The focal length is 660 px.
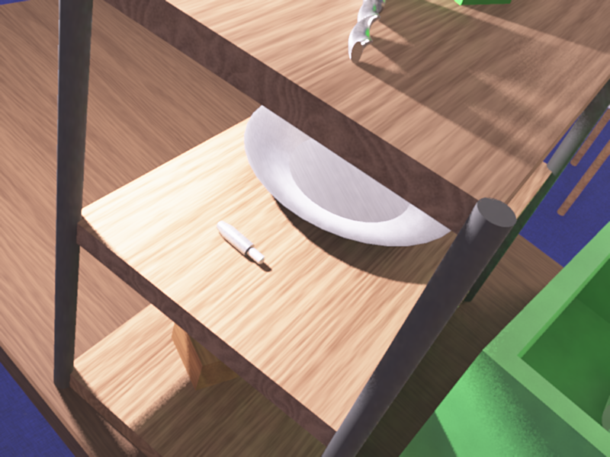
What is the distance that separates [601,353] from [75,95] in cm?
58.1

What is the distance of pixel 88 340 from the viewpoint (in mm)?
528

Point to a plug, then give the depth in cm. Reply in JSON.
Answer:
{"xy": [239, 241], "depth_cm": 39.1}

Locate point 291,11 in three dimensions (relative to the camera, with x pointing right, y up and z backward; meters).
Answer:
(-0.006, 0.093, -0.281)

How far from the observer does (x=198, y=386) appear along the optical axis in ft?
1.64

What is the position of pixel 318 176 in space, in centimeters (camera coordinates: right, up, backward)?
(0.9, 3.7, -46.1)

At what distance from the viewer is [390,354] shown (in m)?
0.27

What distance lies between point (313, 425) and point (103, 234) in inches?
6.27

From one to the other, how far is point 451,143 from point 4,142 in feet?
1.81

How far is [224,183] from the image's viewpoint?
0.44 m

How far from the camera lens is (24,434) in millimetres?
1313

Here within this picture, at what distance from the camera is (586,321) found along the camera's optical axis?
702 millimetres

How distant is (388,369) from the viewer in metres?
0.27

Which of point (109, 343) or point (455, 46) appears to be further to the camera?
point (109, 343)

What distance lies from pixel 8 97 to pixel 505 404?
1.998 feet

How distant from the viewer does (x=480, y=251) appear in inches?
8.73

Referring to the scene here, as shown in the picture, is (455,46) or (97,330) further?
(97,330)

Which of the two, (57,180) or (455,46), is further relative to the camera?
(57,180)
